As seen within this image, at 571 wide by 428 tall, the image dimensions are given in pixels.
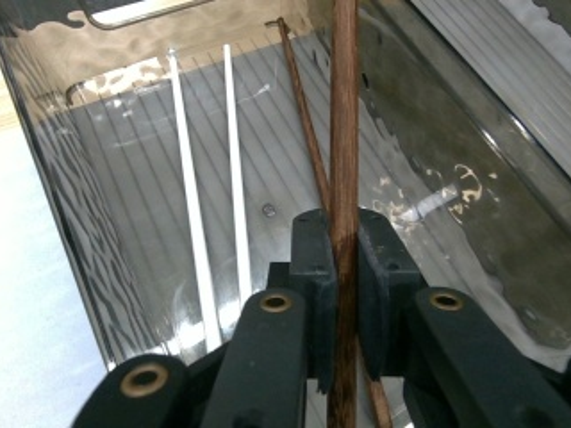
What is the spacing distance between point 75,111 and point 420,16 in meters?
0.192

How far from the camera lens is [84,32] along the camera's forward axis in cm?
21.7

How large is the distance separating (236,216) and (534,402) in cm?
16.7

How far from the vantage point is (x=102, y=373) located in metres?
0.174

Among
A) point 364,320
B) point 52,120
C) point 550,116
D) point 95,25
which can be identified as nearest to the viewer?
point 364,320

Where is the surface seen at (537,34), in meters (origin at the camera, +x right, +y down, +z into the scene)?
(0.187, -0.133, 0.275)

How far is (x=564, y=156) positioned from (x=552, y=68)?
0.246ft

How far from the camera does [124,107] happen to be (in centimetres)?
23.0

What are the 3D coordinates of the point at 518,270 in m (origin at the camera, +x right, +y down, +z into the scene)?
(0.101, 0.024, 0.162)

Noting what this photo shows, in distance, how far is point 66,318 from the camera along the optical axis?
18.2cm

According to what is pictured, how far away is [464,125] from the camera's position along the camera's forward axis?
0.543 ft

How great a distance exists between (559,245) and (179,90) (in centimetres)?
21.0

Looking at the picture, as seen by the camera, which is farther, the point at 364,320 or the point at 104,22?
the point at 104,22

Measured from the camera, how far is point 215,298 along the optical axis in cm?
18.4

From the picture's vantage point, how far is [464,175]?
17.3 cm

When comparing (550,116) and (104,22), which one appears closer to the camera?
(104,22)

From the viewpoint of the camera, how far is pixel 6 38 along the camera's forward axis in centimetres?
16.2

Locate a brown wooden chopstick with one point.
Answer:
(341, 115)
